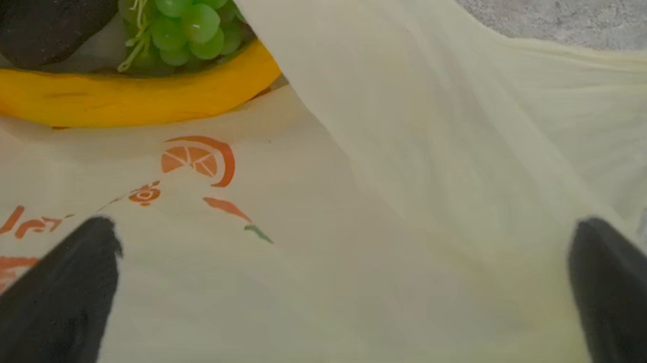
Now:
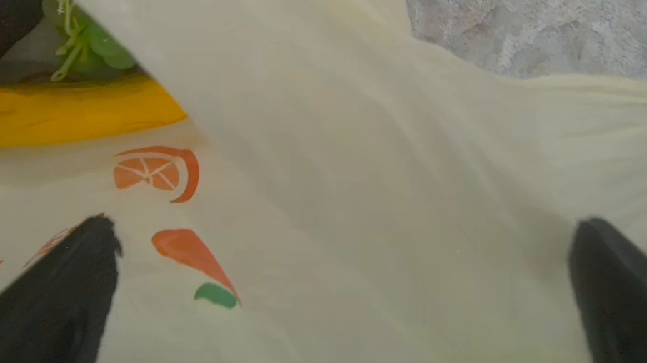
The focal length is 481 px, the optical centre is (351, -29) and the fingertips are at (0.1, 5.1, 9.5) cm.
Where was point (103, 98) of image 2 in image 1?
[160, 88]
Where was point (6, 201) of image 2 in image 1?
[71, 173]
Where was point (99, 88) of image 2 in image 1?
[157, 80]
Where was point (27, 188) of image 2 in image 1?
[87, 165]
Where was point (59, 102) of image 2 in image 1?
[124, 89]
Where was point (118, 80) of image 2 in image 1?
[171, 75]
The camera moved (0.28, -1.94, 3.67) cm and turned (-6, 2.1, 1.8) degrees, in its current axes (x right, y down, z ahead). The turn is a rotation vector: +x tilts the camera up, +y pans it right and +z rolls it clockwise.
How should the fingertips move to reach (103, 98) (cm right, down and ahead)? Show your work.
In image 1: (160, 88)
Lens distortion: small
Without the rotation = (160, 88) rotated by (6, -2.1, -1.8) degrees = (146, 43)
Shift in y = 43 − 98 = -55 px
Pixels from centre = 43 − (-29) = 72 px
Depth = (focal length × move down − pixels from centre × move ahead) / shift = (481 × (-1.94) − 72 × 3.67) / (-55) = (-933.14 − 264.24) / (-55) = -1197.38 / (-55) = 21.8 cm
Right of the camera ≈ -11.2 cm
Down from the camera ≈ 5.4 cm
Offset = (right, down, depth) − fingertips = (-11.2, 5.4, 21.8) − (0.1, 5.1, 9.5) = (-11.3, 0.3, 12.3) cm
Between the fingers? no
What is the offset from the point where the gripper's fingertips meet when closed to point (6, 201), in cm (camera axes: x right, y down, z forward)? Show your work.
In image 1: (71, 173)
Lens distortion: small
Without the rotation = (71, 173) rotated by (6, -2.1, -1.8) degrees = (64, 128)
Shift in y = 128 − 201 = -73 px
Pixels from centre = 128 − (-29) = 157 px
Depth = (focal length × move down − pixels from centre × move ahead) / shift = (481 × (-1.94) − 157 × 3.67) / (-73) = (-933.14 − 576.19) / (-73) = -1509.33 / (-73) = 20.7 cm
Right of the camera ≈ -14.8 cm
Down from the camera ≈ 9.3 cm
Offset = (right, down, depth) − fingertips = (-14.8, 9.3, 20.7) − (0.1, 5.1, 9.5) = (-14.9, 4.2, 11.2) cm
Between the fingers? no
